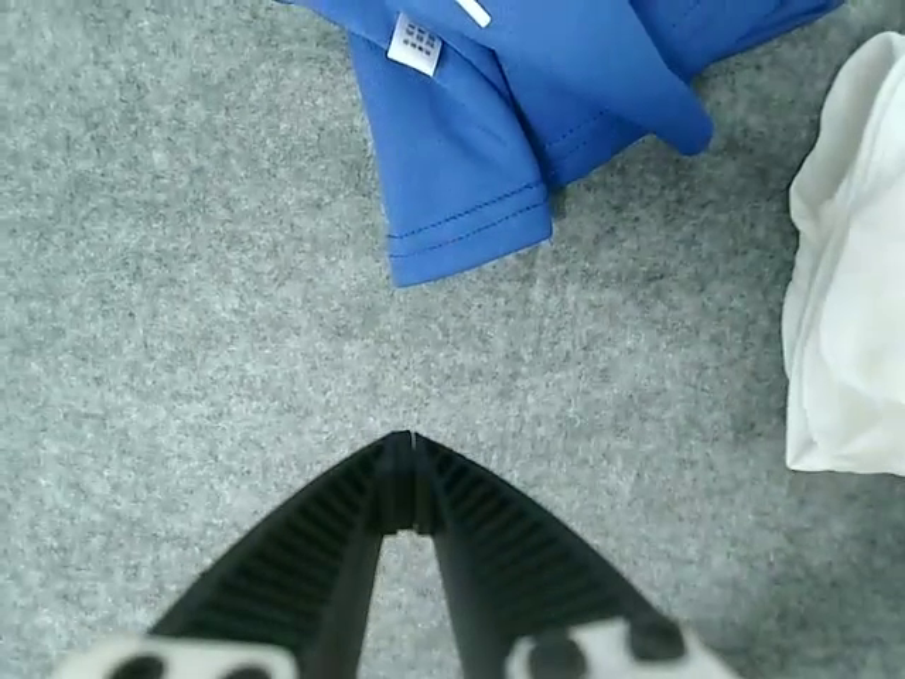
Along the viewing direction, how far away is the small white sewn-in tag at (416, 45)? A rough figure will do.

7 in from the camera.

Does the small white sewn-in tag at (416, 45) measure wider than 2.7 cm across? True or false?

False

